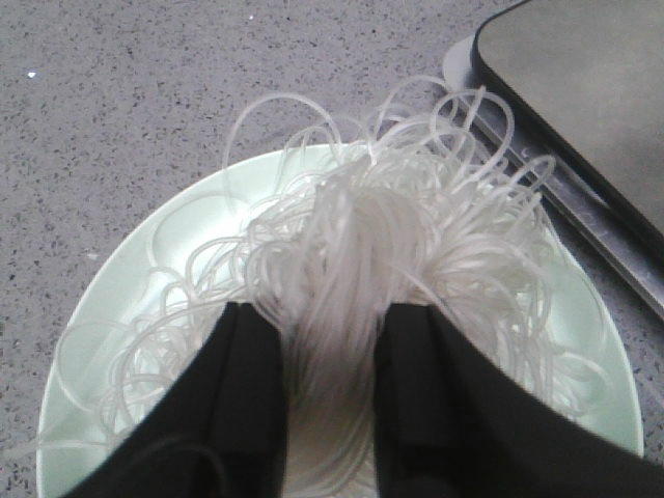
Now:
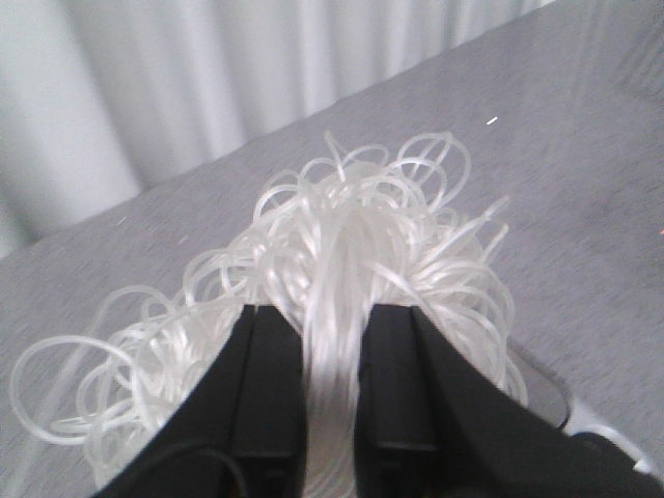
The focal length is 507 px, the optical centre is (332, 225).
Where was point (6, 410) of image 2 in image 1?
[22, 78]
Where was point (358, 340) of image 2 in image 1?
moved
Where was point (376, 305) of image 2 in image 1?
moved
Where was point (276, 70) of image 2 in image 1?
out of view
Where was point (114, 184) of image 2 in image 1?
out of view
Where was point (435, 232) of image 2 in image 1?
moved
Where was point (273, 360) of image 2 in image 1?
on the gripper
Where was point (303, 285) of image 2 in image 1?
moved
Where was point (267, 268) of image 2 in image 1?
moved
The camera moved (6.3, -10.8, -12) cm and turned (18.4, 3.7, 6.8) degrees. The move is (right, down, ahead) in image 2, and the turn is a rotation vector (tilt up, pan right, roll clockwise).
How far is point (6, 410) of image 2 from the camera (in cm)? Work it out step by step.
Same point in image 1: (22, 78)
Lens distortion: small
Without the rotation = (22, 78) rotated by (-18.4, -3.7, -6.8) degrees = (-21, 282)
Parallax in y = 282 - 410 = -128 px
Pixels from centre = 282 - 225 = 57 px
Depth = (focal length * move down - pixels from centre * move ahead) / parallax = (507 * (-10.8) - 57 * (-12)) / (-128) = (-5475.6 - (-684)) / (-128) = -4791.6 / (-128) = 37.4 cm
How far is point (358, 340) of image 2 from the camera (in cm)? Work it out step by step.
Same point in image 1: it moved, so can't triangulate
Depth by eye: about 10.9 cm
